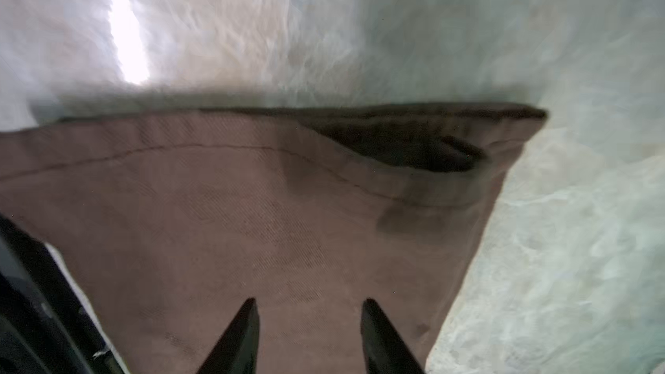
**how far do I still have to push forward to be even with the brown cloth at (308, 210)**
about 1.8 inches

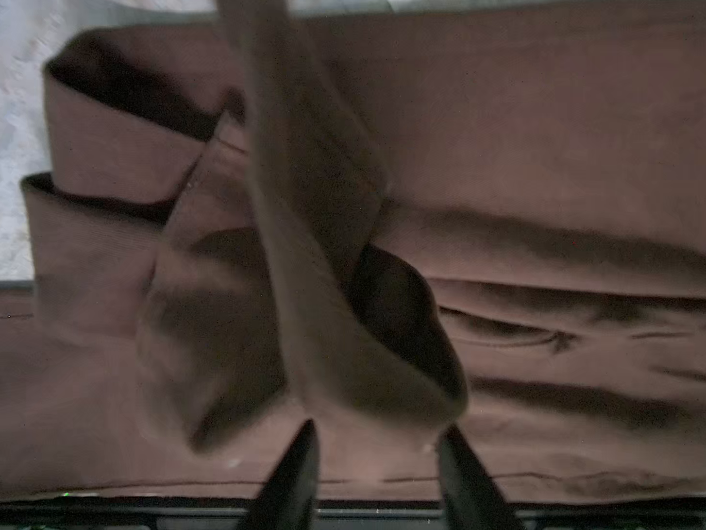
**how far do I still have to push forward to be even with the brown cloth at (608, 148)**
about 4.8 inches

